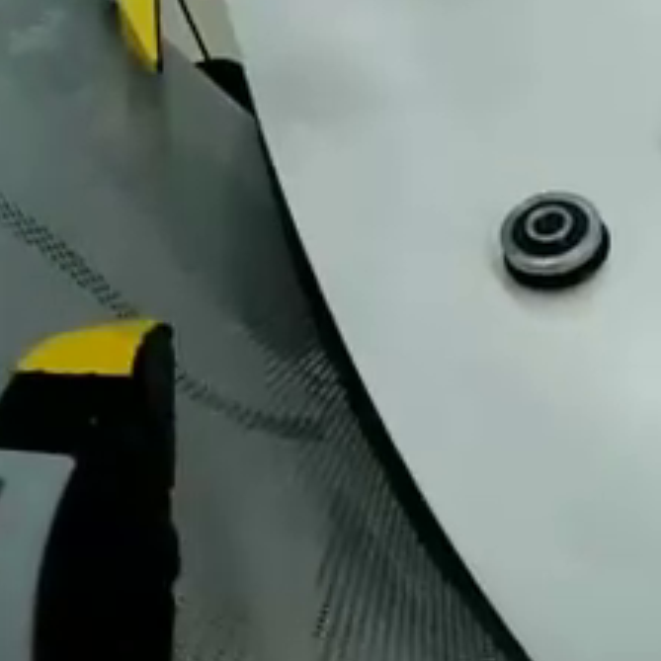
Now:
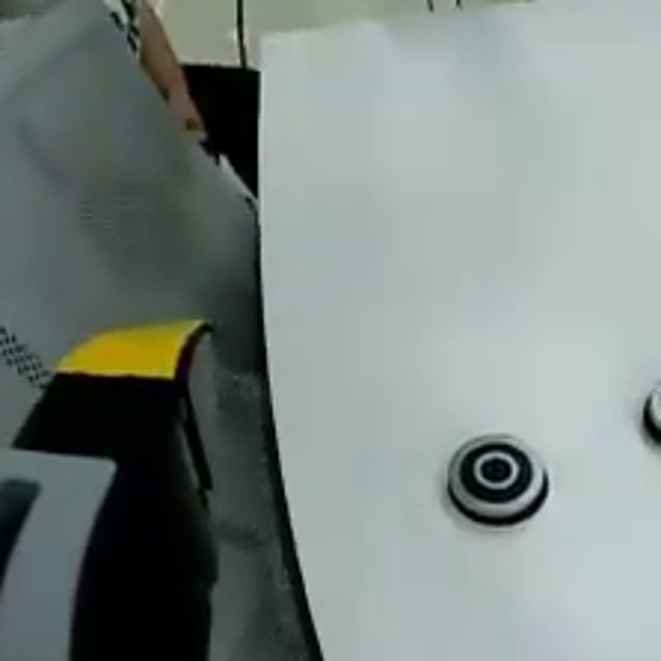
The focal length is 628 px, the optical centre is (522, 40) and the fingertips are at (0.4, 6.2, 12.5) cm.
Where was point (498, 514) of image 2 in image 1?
[559, 270]
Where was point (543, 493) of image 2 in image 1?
[604, 241]
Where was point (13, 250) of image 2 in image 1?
[9, 136]
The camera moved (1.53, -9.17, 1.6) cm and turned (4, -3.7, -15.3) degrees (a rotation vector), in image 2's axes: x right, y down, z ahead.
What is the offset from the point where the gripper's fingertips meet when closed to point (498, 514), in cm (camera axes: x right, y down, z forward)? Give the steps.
Same point in image 1: (559, 270)
Lens distortion: too large to triangulate
Estimated depth ≈ 20.7 cm
Right of the camera ≈ -1.0 cm
Down from the camera ≈ 19.7 cm
From the fingertips = (right, down, depth) − fingertips = (-1.0, 19.7, 20.7) − (0.4, 6.2, 12.5) = (-1.4, 13.5, 8.2) cm
Is that point where the fingertips would close? no
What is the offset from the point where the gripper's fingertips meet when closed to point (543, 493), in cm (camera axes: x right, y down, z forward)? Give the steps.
Same point in image 1: (604, 241)
Lens distortion: too large to triangulate
Estimated depth ≈ 22.0 cm
Right of the camera ≈ 0.9 cm
Down from the camera ≈ 19.6 cm
From the fingertips = (right, down, depth) − fingertips = (0.9, 19.6, 22.0) − (0.4, 6.2, 12.5) = (0.5, 13.4, 9.5) cm
Is that point where the fingertips would close? no
